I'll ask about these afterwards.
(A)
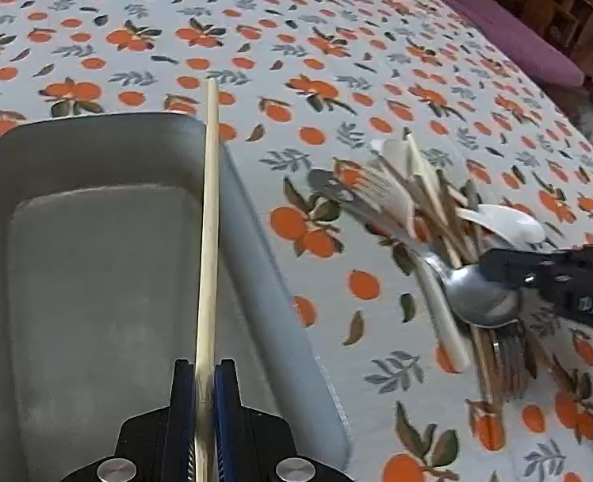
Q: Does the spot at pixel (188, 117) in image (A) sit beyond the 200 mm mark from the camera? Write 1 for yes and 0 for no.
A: 1
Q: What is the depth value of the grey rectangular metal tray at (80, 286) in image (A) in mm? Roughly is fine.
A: 228
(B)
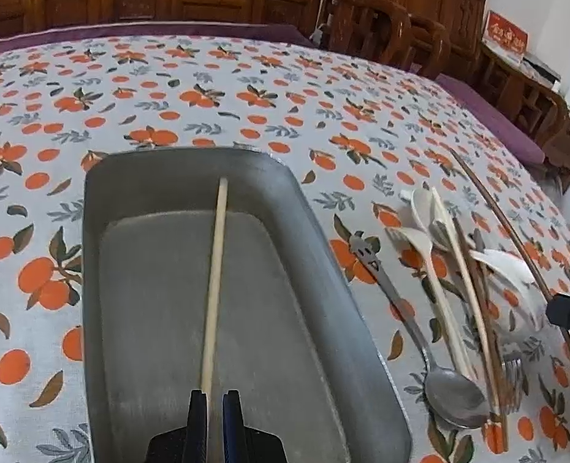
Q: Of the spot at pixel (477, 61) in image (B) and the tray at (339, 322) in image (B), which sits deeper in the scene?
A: spot at pixel (477, 61) in image (B)
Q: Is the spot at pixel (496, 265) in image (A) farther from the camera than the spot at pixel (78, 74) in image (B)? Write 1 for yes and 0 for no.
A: 0
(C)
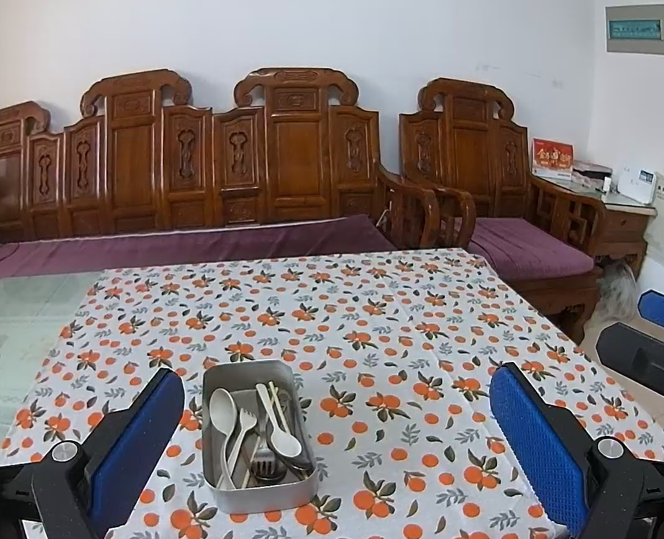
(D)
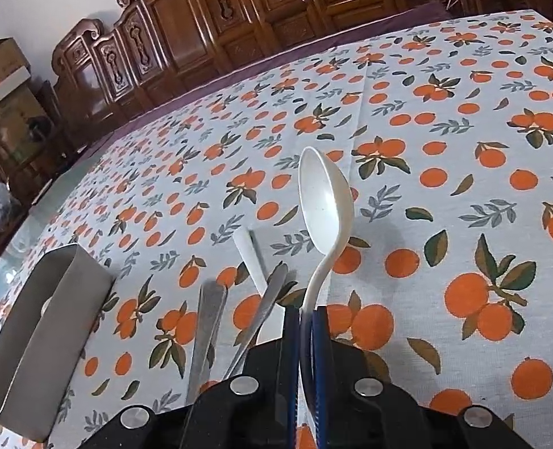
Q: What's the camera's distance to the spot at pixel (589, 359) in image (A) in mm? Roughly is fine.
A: 309
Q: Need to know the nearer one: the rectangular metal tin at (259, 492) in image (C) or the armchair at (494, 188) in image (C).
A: rectangular metal tin
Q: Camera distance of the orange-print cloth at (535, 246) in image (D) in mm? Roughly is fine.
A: 159
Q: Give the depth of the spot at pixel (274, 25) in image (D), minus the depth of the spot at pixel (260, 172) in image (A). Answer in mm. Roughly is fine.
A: 824
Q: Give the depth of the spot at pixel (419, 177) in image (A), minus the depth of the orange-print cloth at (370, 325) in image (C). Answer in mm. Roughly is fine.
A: -366
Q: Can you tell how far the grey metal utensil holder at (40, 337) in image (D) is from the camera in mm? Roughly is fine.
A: 254
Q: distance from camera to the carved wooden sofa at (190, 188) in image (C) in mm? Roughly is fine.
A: 1482
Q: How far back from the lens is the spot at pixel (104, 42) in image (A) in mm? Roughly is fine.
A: 390
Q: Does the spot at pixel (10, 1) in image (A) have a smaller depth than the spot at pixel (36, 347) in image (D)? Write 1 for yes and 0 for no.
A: 0
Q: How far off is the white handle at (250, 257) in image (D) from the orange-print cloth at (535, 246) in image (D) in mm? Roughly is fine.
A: 192
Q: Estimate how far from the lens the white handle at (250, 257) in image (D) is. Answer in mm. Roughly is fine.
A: 257
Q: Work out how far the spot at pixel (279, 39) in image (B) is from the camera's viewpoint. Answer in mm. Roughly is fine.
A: 1067
